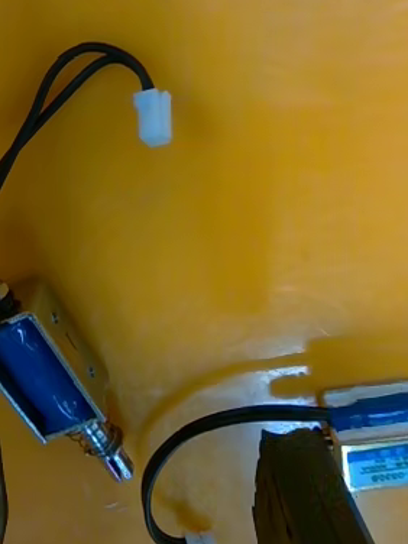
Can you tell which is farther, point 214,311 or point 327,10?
point 214,311

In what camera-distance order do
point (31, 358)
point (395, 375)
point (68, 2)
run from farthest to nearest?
1. point (395, 375)
2. point (31, 358)
3. point (68, 2)

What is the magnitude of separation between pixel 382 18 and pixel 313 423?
0.087 m

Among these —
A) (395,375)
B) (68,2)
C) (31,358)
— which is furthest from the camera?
(395,375)

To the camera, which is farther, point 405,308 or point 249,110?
point 405,308

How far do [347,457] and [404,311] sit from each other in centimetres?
3.1

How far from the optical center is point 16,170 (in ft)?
0.336

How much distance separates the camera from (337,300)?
0.122m

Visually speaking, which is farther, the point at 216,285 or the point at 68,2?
the point at 216,285

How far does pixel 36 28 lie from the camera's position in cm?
8.9

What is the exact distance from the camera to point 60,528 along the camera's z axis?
0.154 metres

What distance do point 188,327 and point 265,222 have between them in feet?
0.094

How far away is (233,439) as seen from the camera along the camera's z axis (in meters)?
0.141

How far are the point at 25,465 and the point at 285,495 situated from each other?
0.076m

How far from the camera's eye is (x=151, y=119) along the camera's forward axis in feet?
0.297

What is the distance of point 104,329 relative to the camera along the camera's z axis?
12.2cm

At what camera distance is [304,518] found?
8.8 centimetres

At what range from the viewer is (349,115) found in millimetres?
102

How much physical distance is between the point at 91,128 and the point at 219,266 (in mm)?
38

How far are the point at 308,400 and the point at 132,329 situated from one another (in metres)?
0.043

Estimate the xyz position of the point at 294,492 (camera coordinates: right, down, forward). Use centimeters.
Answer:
(1.3, 3.2, 9.3)

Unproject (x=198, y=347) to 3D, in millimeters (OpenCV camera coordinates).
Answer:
(-1, 16, 126)

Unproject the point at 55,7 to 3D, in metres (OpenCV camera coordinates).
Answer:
(-0.025, -0.044, 0.088)
